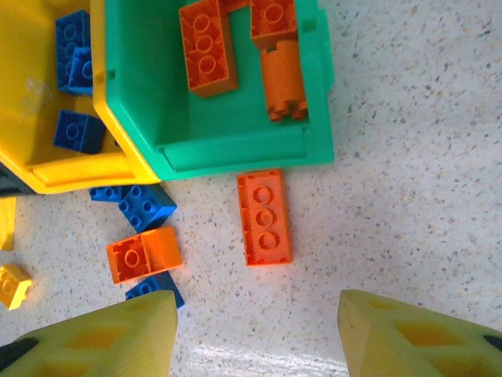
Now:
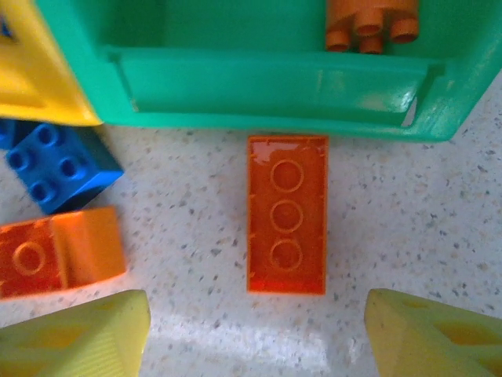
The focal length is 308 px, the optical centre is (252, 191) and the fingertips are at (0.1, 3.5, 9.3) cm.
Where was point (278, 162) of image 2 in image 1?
[257, 188]
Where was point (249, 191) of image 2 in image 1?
[241, 206]
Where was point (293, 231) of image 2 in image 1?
[270, 227]
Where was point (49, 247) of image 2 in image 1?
[141, 251]
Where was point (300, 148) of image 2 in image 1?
[268, 177]
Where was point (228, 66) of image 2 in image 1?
[214, 144]
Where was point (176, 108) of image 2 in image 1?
[195, 167]
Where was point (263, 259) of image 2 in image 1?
[254, 246]
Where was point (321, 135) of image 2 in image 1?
[275, 169]
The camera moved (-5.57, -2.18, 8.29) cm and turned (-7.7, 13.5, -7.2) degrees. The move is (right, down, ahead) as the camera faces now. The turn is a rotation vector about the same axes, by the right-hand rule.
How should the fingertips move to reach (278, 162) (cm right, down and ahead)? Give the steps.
Match in image 1: (257, 188)
Lens distortion: small
Without the rotation = (257, 188) rotated by (7.7, -13.5, 7.2) degrees = (186, 142)
Shift in x = 186 - 278 = -92 px
Pixels from centre = 186 - 252 = -66 px
Depth = (focal length * move right - pixels from centre * move ahead) / shift = (308 * (-5.57) - (-66) * 8.29) / (-92) = (-1715.56 - (-547.14)) / (-92) = -1168.42 / (-92) = 12.7 cm
Right of the camera = (x - centre x) * depth / focal length = (278 - 252) * 12.7 / 308 = 1.1 cm
Down from the camera = (y - centre y) * depth / focal length = (162 - 191) * 12.7 / 308 = -1.2 cm
From the fingertips = (right, down, depth) - fingertips = (1.1, -1.2, 12.7) - (0.1, 3.5, 9.3) = (1.0, -4.7, 3.4) cm
Between the fingers? no
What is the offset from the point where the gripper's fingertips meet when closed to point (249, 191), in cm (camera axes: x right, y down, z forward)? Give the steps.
Match in image 1: (241, 206)
Lens distortion: small
Without the rotation = (241, 206) rotated by (7.7, -13.5, 7.2) degrees = (167, 158)
Shift in x = 167 - 249 = -82 px
Pixels from centre = 167 - 252 = -85 px
Depth = (focal length * move right - pixels from centre * move ahead) / shift = (308 * (-5.57) - (-85) * 8.29) / (-82) = (-1715.56 - (-704.65)) / (-82) = -1010.91 / (-82) = 12.3 cm
Right of the camera = (x - centre x) * depth / focal length = (249 - 252) * 12.3 / 308 = -0.1 cm
Down from the camera = (y - centre y) * depth / focal length = (191 - 191) * 12.3 / 308 = 0.0 cm
From the fingertips = (right, down, depth) - fingertips = (-0.1, 0.0, 12.3) - (0.1, 3.5, 9.3) = (-0.2, -3.5, 3.0) cm
Between the fingers? no
